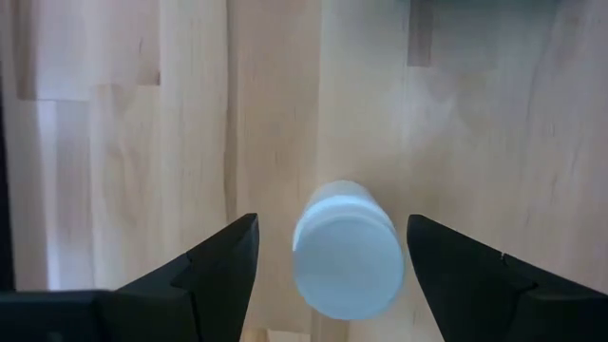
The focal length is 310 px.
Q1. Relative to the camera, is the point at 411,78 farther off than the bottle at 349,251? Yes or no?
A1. Yes

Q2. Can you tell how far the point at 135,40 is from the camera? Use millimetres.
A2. I'd say 169 millimetres.

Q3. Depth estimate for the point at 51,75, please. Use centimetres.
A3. 18 centimetres from the camera.

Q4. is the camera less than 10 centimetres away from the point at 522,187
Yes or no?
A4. No

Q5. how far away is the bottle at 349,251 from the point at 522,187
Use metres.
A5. About 0.12 metres, straight-line.

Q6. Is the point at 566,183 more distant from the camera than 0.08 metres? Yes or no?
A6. Yes

